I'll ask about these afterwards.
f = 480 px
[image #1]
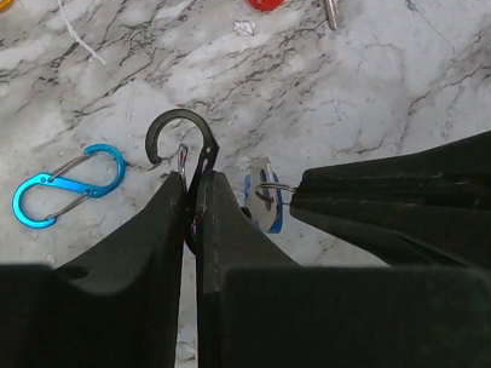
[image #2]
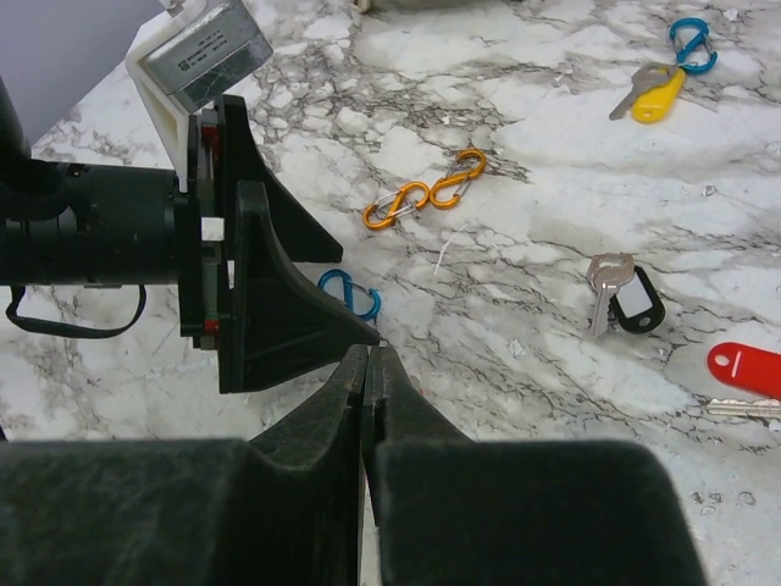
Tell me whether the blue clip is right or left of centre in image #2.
right
